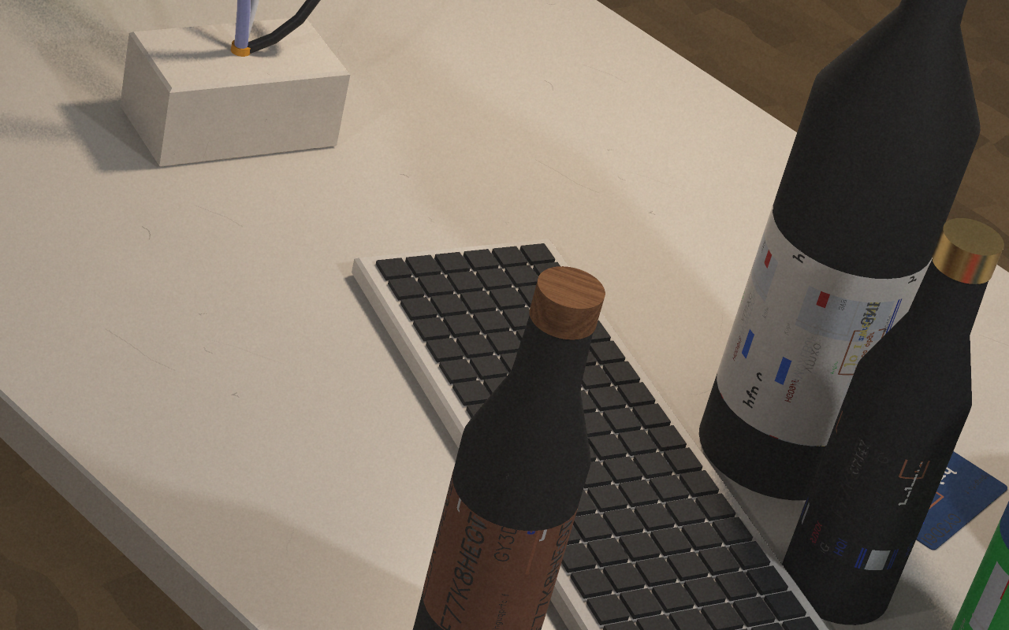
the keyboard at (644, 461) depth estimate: 127 centimetres
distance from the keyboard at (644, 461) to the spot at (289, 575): 22 centimetres
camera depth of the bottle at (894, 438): 115 centimetres
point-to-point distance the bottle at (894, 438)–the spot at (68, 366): 44 centimetres
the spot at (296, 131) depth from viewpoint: 146 centimetres
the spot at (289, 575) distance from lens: 117 centimetres
